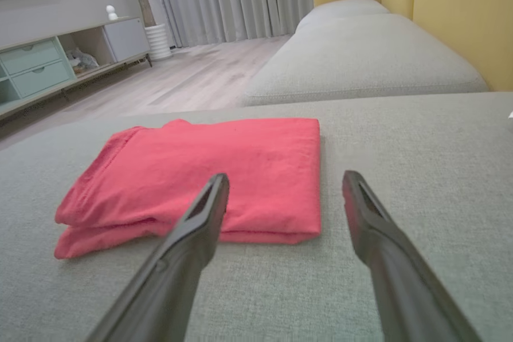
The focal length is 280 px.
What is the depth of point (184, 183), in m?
0.23
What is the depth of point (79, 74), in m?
2.19
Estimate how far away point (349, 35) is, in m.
0.92
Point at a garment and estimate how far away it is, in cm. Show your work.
Pixel: (137, 188)
Opposite edges: (68, 192), (319, 176)
Span in pixels = √((319 − 68)² + (192 − 176)²) = 252 px
Real span ≈ 20.9 cm
Depth = focal length × real span / span in pixels = 280 × 20.9 / 252 = 23.2 cm
